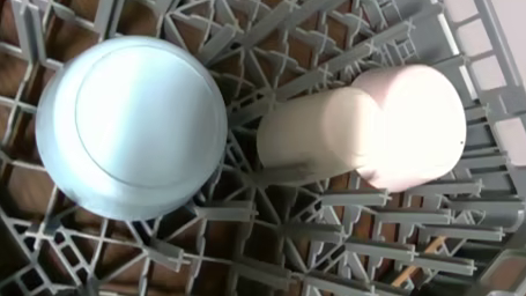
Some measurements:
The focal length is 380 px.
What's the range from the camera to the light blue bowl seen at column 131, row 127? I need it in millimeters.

about 204mm

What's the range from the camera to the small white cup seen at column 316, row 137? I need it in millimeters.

about 266mm

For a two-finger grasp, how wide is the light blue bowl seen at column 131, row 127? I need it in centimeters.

about 11.1cm

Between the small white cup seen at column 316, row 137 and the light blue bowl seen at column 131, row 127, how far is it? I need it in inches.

about 5.0in

